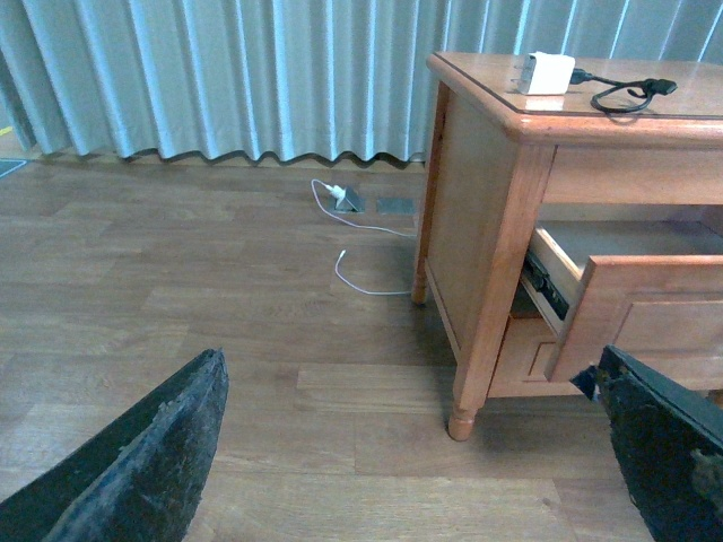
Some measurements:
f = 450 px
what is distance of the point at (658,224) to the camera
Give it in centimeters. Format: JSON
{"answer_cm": 66.1}
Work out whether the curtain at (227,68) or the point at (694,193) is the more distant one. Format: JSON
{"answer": "curtain at (227,68)"}
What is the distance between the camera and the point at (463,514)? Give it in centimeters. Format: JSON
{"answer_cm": 61.5}
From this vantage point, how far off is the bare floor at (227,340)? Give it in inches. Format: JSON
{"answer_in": 35.4}
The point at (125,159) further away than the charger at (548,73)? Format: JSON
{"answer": true}
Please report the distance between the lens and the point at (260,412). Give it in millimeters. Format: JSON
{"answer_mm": 754}
